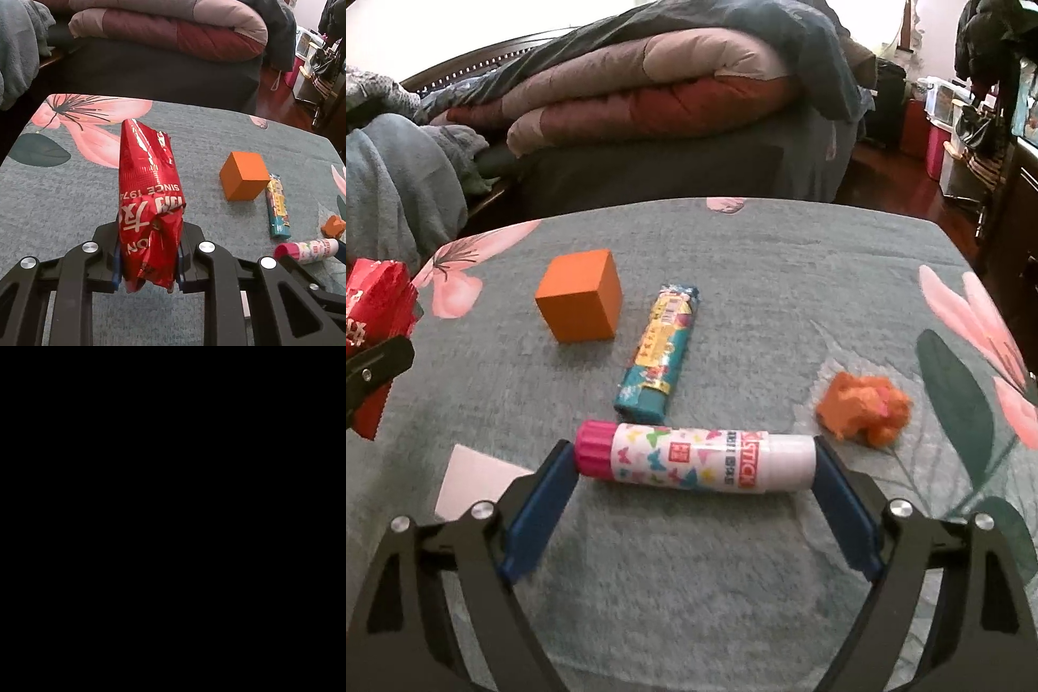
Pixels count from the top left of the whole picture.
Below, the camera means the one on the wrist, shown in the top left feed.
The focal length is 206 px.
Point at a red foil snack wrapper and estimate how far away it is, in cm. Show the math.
Position in the image: (149, 193)
Endpoints: (119, 205), (185, 206)
Apparent size = √((185 - 119)² + (206 - 205)²) = 66 px
Actual size ≈ 2.6 cm
Distance from the camera = focal length × actual size / apparent size = 206 × 2.6 / 66 = 8.1 cm
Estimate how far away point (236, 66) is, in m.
0.420
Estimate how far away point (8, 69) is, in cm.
36.0
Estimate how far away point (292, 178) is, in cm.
21.9
